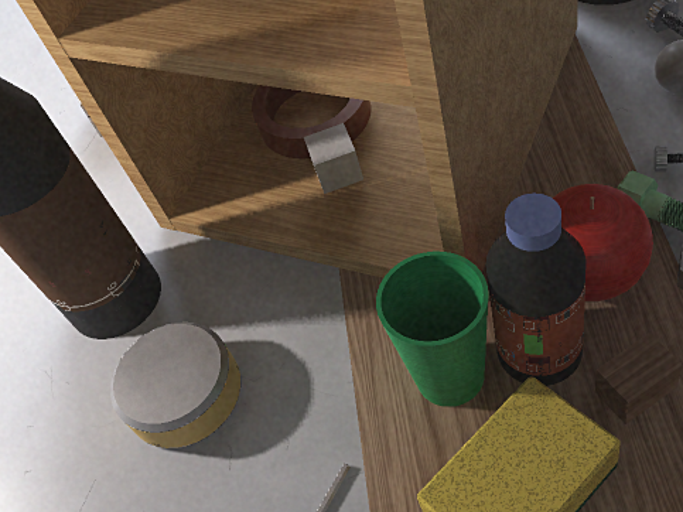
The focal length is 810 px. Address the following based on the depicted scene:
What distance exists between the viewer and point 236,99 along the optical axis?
0.728m

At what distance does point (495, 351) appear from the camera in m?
0.551

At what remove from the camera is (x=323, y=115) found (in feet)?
2.324

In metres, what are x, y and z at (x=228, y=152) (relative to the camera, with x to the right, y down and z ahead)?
(-0.097, -0.089, 0.706)

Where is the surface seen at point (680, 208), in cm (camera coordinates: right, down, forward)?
(23.8, -3.3, 56.0)

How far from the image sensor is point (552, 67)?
2.186 feet

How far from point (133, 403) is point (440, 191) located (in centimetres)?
25.0

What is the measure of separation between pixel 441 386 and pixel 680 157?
26.7cm

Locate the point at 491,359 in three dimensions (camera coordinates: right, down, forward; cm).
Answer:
(10.2, 7.1, 54.8)

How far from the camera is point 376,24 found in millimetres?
470

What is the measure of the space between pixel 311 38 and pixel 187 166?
0.788 feet

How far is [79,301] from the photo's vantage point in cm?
59.4

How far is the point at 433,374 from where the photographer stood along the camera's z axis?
1.602ft

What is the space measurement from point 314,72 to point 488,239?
0.663 ft

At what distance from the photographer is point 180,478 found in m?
0.550

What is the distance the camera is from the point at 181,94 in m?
0.656
